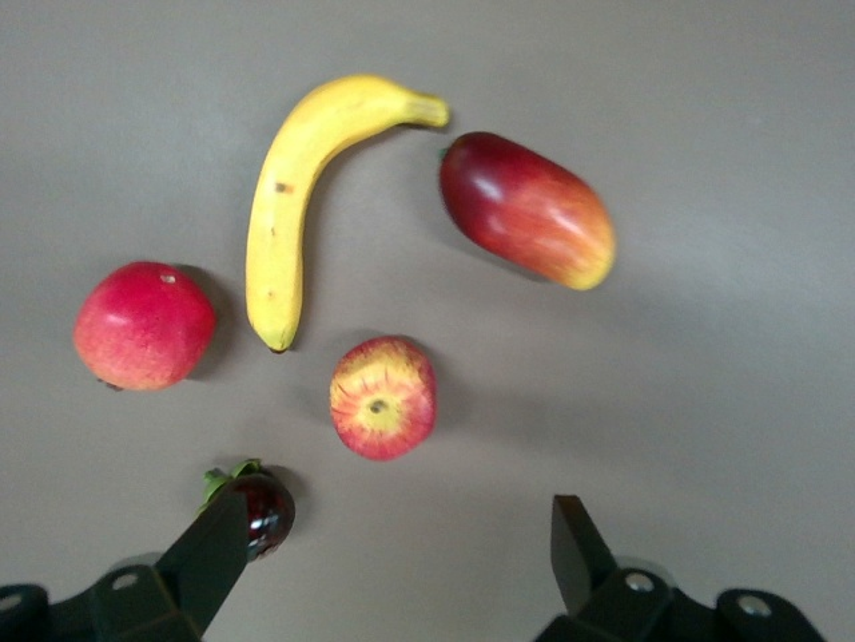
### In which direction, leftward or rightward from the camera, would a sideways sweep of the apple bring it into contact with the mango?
rightward

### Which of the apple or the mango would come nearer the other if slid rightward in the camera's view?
the apple

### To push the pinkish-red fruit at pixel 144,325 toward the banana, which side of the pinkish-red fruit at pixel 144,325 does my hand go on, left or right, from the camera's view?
left

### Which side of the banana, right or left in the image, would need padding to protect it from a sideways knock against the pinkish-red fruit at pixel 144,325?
left

